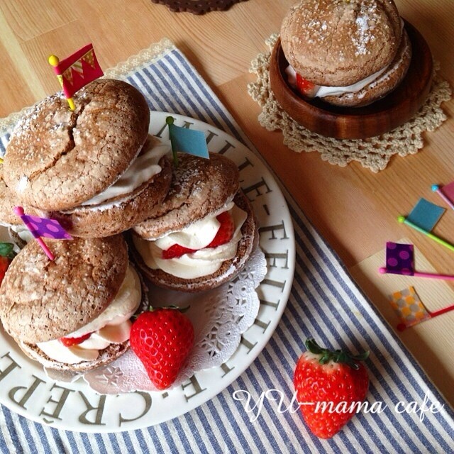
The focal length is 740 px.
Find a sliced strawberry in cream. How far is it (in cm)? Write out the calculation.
Position in the image: (215, 242)
Edges: (163, 258), (234, 224)
Apparent size = √((234 - 163)² + (258 - 224)²) = 79 px
Physical size ≈ 4.3 cm
Depth = focal length · physical size / apparent size = 740 · 4.3 / 79 = 40.3 cm
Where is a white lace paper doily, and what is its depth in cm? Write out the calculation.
Position in the image: (208, 328)
Edges: (95, 390), (265, 273)
Apparent size = √((265 - 95)² + (390 - 273)²) = 206 px
Physical size ≈ 11.3 cm
Depth = focal length · physical size / apparent size = 740 · 11.3 / 206 = 40.6 cm
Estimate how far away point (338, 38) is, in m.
0.408
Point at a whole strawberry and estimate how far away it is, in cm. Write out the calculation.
Position in the image: (329, 387)
Edges: (326, 438), (331, 351)
Apparent size = √((331 - 326)² + (438 - 351)²) = 87 px
Physical size ≈ 4.4 cm
Depth = focal length · physical size / apparent size = 740 · 4.4 / 87 = 37.4 cm
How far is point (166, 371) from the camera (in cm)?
37.7
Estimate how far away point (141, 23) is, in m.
0.545
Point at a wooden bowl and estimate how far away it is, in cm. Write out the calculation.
Position in the image: (364, 115)
Edges: (282, 108), (430, 86)
Apparent size = √((430 - 282)² + (108 - 86)²) = 150 px
Physical size ≈ 8.8 cm
Depth = focal length · physical size / apparent size = 740 · 8.8 / 150 = 43.4 cm
